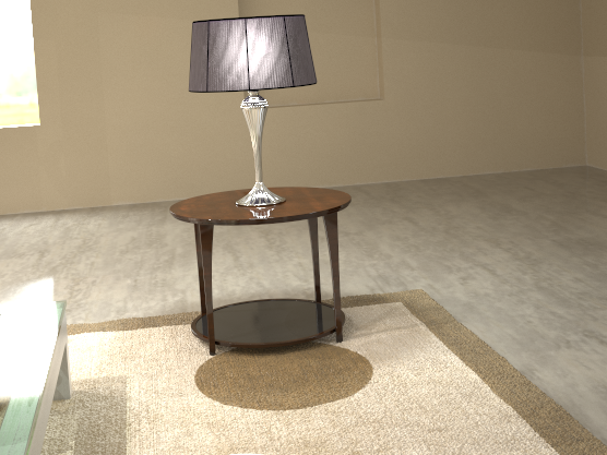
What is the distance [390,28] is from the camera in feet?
22.8

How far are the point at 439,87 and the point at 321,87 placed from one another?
34.1 inches

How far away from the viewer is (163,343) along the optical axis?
3638mm

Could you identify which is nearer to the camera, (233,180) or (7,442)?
(7,442)

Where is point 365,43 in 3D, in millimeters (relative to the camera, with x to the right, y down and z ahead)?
(459, -1364, 7082)

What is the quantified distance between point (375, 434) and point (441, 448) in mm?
199

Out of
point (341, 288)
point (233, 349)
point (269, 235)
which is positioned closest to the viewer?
point (233, 349)

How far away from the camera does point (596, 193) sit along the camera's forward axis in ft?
20.4

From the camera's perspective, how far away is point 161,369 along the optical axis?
3.35 meters

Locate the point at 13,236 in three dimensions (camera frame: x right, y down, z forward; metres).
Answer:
(-1.78, 0.05, 5.91)

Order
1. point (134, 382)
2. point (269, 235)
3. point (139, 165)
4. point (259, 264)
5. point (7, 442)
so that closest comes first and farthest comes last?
point (134, 382), point (259, 264), point (269, 235), point (7, 442), point (139, 165)

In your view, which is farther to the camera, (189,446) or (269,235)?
(269,235)

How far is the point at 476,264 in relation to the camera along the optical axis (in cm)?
459

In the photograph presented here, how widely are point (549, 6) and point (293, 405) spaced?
5035 millimetres

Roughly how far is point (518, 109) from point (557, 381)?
14.5 feet

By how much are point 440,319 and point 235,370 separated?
0.87m

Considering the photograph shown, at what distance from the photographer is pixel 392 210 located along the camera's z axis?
6056 millimetres

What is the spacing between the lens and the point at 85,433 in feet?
9.32

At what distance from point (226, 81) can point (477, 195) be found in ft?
11.1

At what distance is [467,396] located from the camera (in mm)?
2977

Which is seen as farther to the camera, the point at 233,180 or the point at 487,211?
the point at 233,180

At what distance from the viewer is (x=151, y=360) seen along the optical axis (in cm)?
345

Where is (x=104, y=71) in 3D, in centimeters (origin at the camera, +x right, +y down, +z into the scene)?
(-139, -109, 665)
